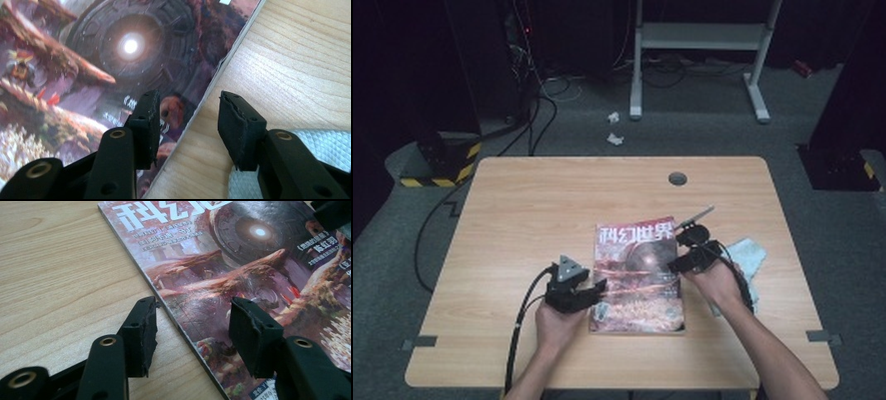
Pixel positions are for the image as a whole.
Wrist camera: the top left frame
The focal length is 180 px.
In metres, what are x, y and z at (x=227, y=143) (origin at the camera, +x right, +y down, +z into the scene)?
(0.026, 0.022, 0.090)

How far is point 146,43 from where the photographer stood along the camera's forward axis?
13.8cm

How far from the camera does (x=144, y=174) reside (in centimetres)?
12.8

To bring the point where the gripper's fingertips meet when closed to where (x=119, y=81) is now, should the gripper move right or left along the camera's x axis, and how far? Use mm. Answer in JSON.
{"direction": "left", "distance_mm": 52}

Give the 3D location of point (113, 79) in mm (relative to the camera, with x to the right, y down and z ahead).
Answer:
(-47, -16, 139)

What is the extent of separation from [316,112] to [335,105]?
13mm

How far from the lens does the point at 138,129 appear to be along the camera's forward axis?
73 millimetres

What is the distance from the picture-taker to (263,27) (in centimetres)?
12.9

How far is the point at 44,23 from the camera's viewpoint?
151mm

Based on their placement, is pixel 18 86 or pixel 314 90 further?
pixel 18 86

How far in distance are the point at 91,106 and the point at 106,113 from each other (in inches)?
0.53

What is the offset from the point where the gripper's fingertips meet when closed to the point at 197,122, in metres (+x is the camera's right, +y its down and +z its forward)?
(0.007, 0.010, 0.016)

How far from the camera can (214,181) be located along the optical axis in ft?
0.404

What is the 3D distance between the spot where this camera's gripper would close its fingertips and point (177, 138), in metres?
0.028

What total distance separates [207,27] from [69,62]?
0.112 m

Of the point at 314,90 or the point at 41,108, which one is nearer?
the point at 314,90

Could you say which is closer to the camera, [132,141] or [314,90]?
[132,141]

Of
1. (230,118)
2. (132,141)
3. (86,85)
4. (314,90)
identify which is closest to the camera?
(132,141)

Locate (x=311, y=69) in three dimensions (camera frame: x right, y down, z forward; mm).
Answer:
(93, -21, 122)

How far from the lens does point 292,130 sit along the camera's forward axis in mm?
119

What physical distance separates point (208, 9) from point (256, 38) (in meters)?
0.041

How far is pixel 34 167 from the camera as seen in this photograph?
5.5 cm

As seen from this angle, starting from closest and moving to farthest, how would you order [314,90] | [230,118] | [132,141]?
1. [132,141]
2. [230,118]
3. [314,90]

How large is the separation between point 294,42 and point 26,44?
21.2 centimetres

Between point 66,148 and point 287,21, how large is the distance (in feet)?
0.619

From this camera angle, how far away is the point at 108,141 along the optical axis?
6.5cm

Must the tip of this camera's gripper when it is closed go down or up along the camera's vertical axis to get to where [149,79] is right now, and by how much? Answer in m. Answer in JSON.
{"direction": "up", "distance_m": 0.021}
